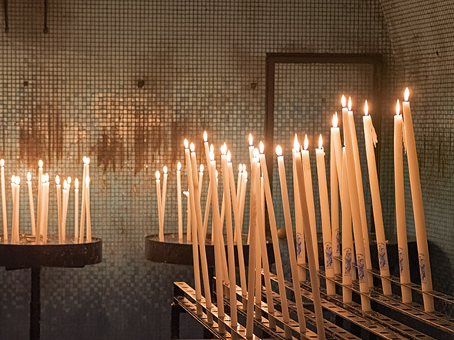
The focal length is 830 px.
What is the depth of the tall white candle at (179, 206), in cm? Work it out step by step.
Edge pixels: (178, 161), (181, 241)
Real size ≈ 33.5 cm
Size in the image = sqrt((181 - 178)^2 + (241 - 161)^2) = 80 px
Distance = focal length * real size / size in the image = 830 * 33.5 / 80 = 347.6 cm
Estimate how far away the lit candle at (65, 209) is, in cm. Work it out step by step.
Edge pixels: (68, 177), (62, 241)
Real size ≈ 27.6 cm
Size in the image = sqrt((68 - 62)^2 + (241 - 177)^2) = 64 px
Distance = focal length * real size / size in the image = 830 * 27.6 / 64 = 357.9 cm
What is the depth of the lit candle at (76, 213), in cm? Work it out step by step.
Edge pixels: (76, 177), (76, 242)
Real size ≈ 29.0 cm
Size in the image = 242 - 177 = 65 px
Distance = focal length * real size / size in the image = 830 * 29.0 / 65 = 370.3 cm
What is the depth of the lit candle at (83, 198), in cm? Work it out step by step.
Edge pixels: (85, 156), (81, 242)
Real size ≈ 36.4 cm
Size in the image = sqrt((85 - 81)^2 + (242 - 156)^2) = 86 px
Distance = focal length * real size / size in the image = 830 * 36.4 / 86 = 351.3 cm
